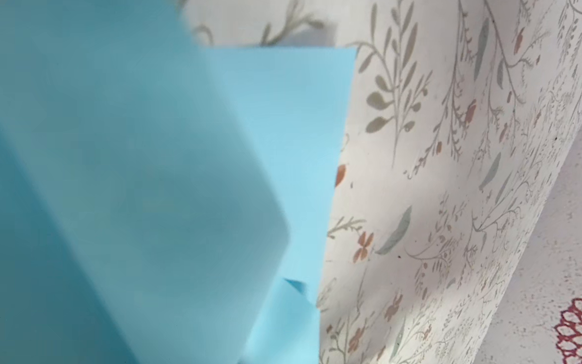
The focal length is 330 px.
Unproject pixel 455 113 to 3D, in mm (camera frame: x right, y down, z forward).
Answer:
(69, -26, 159)

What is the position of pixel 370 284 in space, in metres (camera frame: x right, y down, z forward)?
(0.033, 0.041, 0.144)

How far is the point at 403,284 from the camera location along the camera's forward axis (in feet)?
0.585

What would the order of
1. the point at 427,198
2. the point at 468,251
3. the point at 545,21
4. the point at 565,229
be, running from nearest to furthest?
the point at 427,198 < the point at 545,21 < the point at 468,251 < the point at 565,229

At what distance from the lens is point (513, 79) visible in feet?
0.697

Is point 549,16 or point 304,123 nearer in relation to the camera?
point 304,123

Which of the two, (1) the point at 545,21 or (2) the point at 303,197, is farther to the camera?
(1) the point at 545,21

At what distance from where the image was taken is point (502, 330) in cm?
66.0

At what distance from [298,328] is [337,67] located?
0.229ft

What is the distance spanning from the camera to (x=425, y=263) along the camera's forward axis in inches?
7.69

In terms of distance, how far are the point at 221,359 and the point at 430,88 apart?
0.111 metres

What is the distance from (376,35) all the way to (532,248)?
698 millimetres

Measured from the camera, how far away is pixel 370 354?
17.2 cm

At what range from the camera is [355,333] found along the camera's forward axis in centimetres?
14.8

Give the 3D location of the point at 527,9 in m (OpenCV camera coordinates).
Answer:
(0.112, -0.076, 0.191)

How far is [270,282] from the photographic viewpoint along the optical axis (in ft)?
0.282

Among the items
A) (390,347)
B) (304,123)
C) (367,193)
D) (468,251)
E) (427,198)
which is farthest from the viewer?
(468,251)

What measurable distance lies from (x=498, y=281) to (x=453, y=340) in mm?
181

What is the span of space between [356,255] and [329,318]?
2.4 cm

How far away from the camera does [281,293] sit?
9.1 cm

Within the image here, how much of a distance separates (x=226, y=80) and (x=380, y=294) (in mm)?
126

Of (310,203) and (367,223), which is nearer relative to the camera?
(310,203)

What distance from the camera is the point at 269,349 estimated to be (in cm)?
9.3
